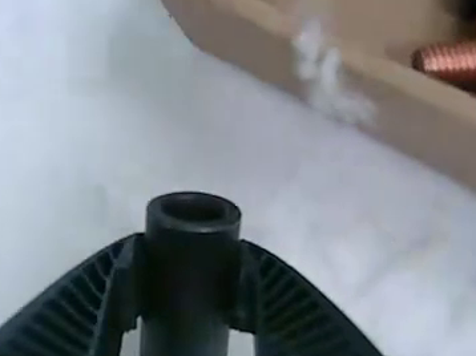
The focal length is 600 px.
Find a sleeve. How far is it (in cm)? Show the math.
Pixel: (190, 290)
Opposite edges: (147, 287), (237, 292)
Span in the image = √((237 − 147)² + (292 − 287)²) = 90 px
Actual span ≈ 1.8 cm
Depth = focal length × actual span ÷ span in the image = 600 × 1.8 ÷ 90 = 12.0 cm
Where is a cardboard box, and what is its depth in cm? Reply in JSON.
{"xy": [406, 129], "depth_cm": 13.7}
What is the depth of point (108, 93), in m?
0.182
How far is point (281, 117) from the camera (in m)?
0.166
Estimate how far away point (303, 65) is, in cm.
13.8
